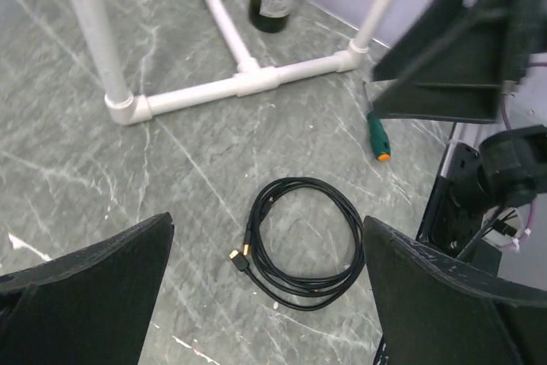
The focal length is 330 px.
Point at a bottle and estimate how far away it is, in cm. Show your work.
Location: (273, 20)
Edges: (249, 16), (289, 16)
Size in the image = 289 - 249 = 40 px
Actual size ≈ 6.7 cm
Depth = focal length * actual size / size in the image = 330 * 6.7 / 40 = 55.3 cm
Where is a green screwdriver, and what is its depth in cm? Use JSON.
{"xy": [381, 144], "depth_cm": 49.1}
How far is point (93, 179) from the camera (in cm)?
40.2
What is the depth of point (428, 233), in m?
0.47
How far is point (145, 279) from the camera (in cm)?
11.9
